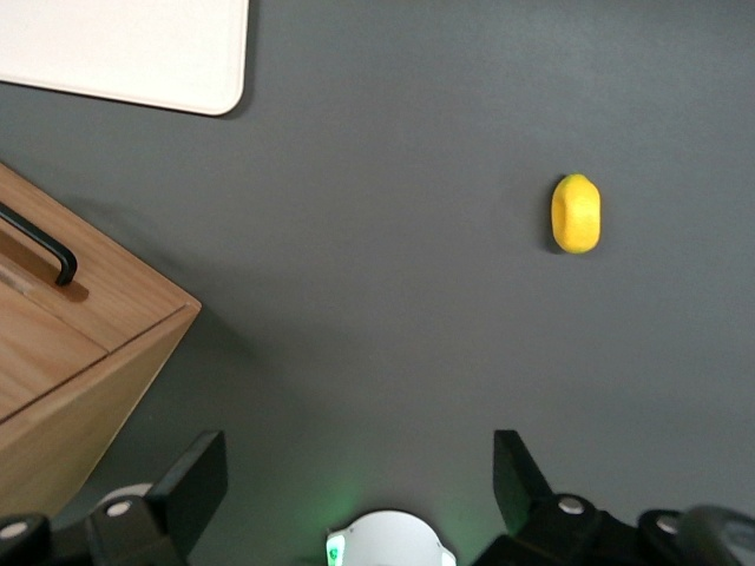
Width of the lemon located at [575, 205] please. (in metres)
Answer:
0.050 m, roughly.
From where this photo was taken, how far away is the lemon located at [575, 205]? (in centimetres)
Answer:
Estimated at 47.0 cm.
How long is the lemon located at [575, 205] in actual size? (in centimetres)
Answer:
Maybe 8.4 cm.
